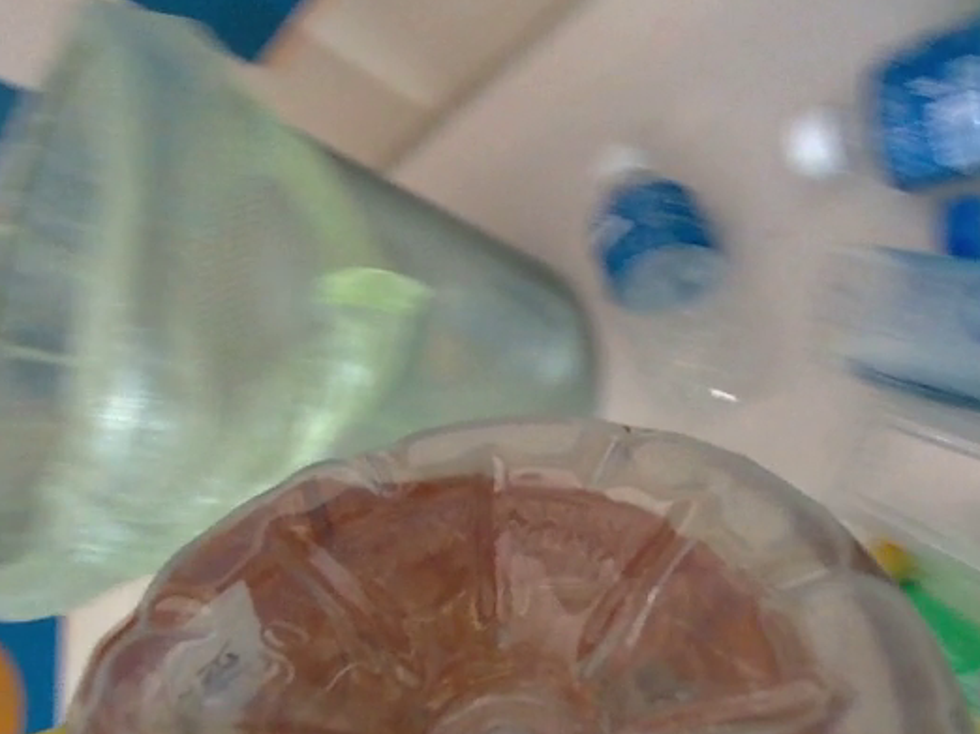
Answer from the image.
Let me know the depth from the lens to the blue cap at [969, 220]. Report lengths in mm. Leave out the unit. 299
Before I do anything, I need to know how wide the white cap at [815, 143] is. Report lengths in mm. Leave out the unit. 27
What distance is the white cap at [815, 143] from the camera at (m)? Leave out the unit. 0.341
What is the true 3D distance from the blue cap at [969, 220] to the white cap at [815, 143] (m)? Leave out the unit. 0.080
